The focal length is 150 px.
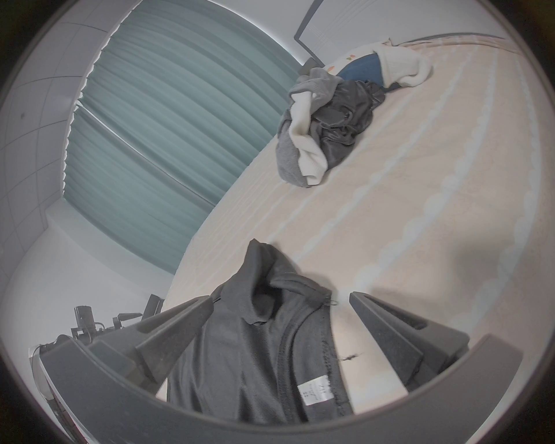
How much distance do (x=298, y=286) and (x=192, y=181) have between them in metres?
1.726

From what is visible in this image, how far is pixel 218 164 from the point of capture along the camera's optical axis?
1.437 metres

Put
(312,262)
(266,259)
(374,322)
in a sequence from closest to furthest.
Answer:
1. (374,322)
2. (312,262)
3. (266,259)

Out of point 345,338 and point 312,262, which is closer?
point 345,338

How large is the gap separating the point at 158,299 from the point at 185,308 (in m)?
2.723

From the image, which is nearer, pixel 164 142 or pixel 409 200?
pixel 409 200

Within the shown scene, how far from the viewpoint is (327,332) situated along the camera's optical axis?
0.105 m

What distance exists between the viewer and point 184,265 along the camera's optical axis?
0.902 metres

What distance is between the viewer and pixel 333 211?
0.183m

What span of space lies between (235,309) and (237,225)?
1.006 feet

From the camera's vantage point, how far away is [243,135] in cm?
132.6

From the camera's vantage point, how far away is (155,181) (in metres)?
1.388

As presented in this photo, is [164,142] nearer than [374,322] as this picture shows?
No

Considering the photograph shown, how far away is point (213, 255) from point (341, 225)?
43.5 centimetres

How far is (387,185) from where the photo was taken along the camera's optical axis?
0.456 ft

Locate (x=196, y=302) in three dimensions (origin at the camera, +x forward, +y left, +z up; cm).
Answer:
(7.7, 4.8, -4.8)

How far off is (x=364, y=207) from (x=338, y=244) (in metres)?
0.050

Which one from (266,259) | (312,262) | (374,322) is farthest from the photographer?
(266,259)

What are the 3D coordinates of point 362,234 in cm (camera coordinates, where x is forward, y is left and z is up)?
(13.5, -8.4, -1.2)

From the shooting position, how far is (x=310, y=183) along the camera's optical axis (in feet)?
0.803

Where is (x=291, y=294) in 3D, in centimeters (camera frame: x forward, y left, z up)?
(15.2, -1.5, -7.8)

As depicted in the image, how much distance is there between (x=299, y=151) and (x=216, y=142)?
1.419 meters

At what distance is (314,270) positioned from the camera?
0.512ft
